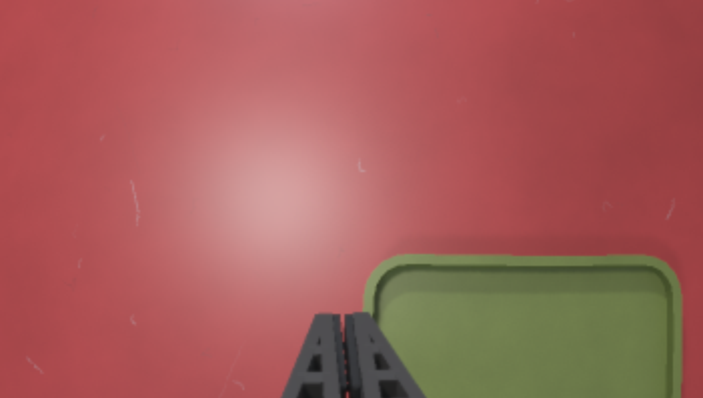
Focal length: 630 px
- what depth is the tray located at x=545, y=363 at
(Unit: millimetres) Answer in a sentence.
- The distance between the lens and the tray located at x=545, y=363 is 252 mm.
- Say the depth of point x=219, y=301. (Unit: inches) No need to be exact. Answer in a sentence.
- Seen from the camera, point x=219, y=301 lies at a depth of 11 in.
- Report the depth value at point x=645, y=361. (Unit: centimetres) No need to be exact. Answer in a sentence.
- Looking through the camera, point x=645, y=361 is about 25 cm away.
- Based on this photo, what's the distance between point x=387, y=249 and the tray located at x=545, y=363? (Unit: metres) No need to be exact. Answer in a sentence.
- The 3D distance between point x=387, y=249 and the tray located at x=545, y=363 comes to 0.08 m.
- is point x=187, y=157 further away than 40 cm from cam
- no
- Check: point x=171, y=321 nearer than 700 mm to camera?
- yes
